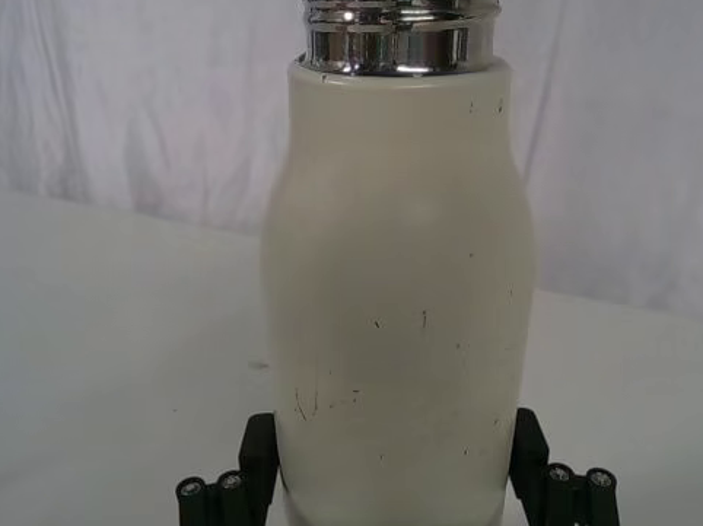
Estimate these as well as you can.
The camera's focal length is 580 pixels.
**Question:** Point column 702, row 520 or the thermos at column 401, row 306, which one's closer?
**Answer:** Looks like the thermos at column 401, row 306.

**Question:** Tell me the distance from the viewpoint to point column 568, row 408. [centimetres] No need to be exact.
**Answer:** Roughly 33 centimetres from the viewpoint.

**Question:** Please tell me whether point column 35, row 226 or point column 105, row 434 is farther from the camera.
**Answer:** Point column 35, row 226, by depth.

**Question:** which is nearer, point column 117, row 149 or point column 565, row 3
**Answer:** Point column 565, row 3 is the nearer one.

**Question:** Say the depth of point column 359, row 279. [centimetres] No need to be exact.
**Answer:** The depth is 12 centimetres.

